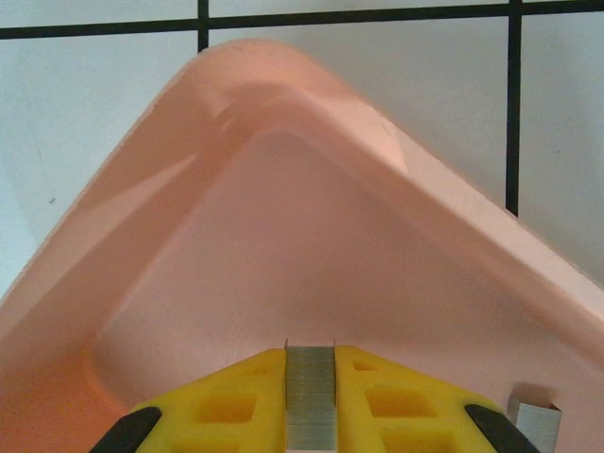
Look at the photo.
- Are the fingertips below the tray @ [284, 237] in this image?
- Yes.
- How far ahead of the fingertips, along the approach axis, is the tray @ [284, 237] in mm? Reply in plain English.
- Something like 41 millimeters.
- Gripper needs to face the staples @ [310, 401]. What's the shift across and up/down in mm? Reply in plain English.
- Move 0 millimeters to the right and 5 millimeters down to align with the staples @ [310, 401].
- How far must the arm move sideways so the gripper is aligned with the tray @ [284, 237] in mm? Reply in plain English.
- Should be 8 millimeters to the left.
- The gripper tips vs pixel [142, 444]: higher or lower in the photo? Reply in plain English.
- In the photo, the gripper tips appear higher than pixel [142, 444].
